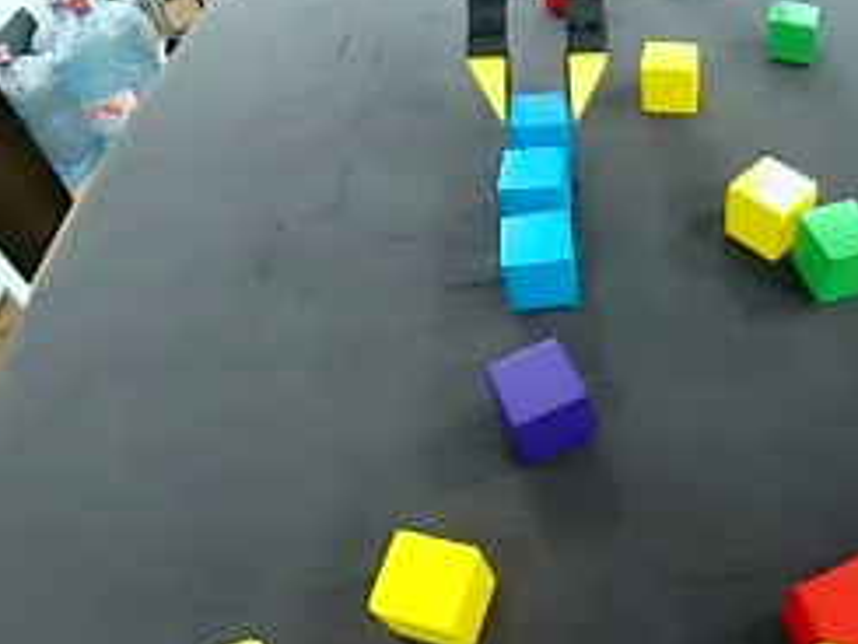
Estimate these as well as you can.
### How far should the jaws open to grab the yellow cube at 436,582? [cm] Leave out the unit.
3.6

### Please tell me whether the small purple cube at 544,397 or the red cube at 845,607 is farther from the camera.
small purple cube

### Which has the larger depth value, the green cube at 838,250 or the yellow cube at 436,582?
green cube

